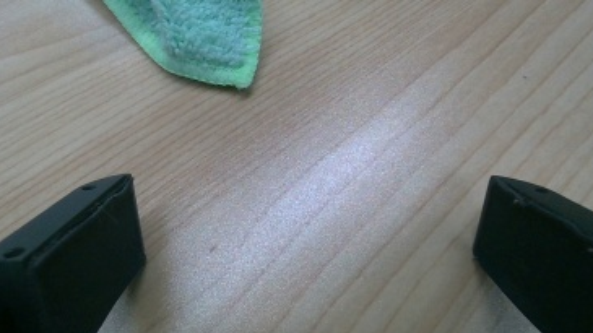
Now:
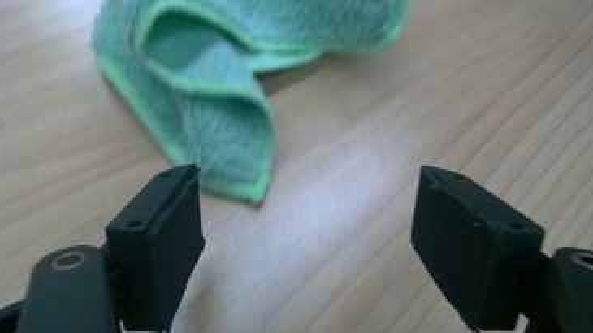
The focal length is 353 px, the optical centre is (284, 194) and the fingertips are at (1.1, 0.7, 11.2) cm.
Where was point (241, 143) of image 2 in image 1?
[221, 19]
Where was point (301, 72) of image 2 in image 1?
out of view
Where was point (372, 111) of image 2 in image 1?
out of view
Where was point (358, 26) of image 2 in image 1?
out of view
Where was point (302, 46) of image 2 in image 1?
out of view
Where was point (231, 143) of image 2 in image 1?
[209, 19]
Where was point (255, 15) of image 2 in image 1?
out of view
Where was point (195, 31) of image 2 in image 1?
out of view
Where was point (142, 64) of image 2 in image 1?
out of view
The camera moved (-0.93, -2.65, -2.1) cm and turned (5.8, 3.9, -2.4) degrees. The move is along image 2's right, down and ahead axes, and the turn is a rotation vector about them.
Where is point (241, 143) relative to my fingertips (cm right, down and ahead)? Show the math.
Match in image 1: (221, 19)
Lens distortion: small
With the camera's turn undone = (221, 19) rotated by (-5.8, -3.9, 2.4) degrees = (206, 57)
Shift in y = 57 − 143 = -86 px
Pixels from centre = 57 − 194 = -137 px
Depth = (focal length × move down − pixels from centre × move ahead) / shift = (353 × (-2.65) − (-137) × (-2.1)) / (-86) = (-935.45 − 287.7) / (-86) = -1223.15 / (-86) = 14.2 cm
Right of the camera = (x − centre x) × depth / focal length = (241 − 284) × 14.2 / 353 = -1.7 cm
Down from the camera = (y − centre y) × depth / focal length = (143 − 194) × 14.2 / 353 = -2.1 cm
Offset = (right, down, depth) − fingertips = (-1.7, -2.1, 14.2) − (1.1, 0.7, 11.2) = (-2.8, -2.8, 3.0) cm
Between the fingers? no
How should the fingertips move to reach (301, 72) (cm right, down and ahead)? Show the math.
Match in image 1: out of view, so can't triangulate
Depth by eye ≈ 17.8 cm
Right of the camera = (x − centre x) × depth / focal length = (301 − 284) × 17.8 / 353 = 0.9 cm
Down from the camera = (y − centre y) × depth / focal length = (72 − 194) × 17.8 / 353 = -6.2 cm
Offset = (right, down, depth) − fingertips = (0.9, -6.2, 17.8) − (1.1, 0.7, 11.2) = (-0.2, -6.9, 6.6) cm
Between the fingers? no
